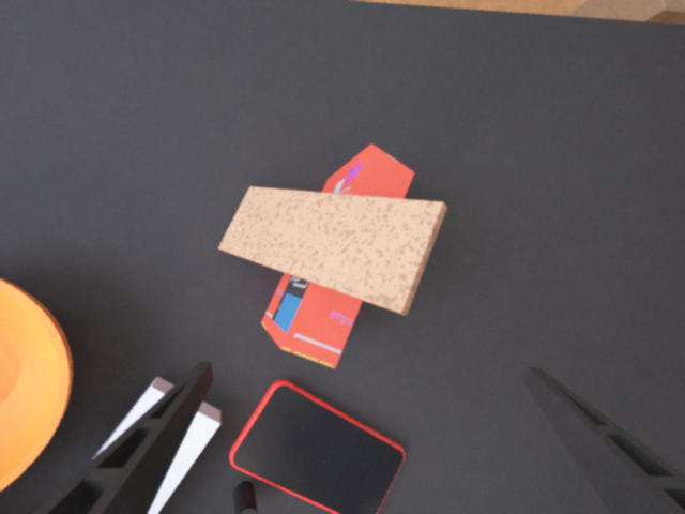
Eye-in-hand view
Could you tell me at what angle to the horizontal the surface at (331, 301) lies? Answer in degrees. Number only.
0
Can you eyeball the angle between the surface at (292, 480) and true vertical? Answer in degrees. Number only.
90
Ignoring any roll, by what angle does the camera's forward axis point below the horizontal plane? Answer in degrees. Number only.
68
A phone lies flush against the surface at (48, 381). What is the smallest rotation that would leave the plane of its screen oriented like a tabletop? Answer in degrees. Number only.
40
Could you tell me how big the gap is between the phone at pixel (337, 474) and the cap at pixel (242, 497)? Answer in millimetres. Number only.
7
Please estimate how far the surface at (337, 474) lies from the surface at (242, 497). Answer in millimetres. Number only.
79
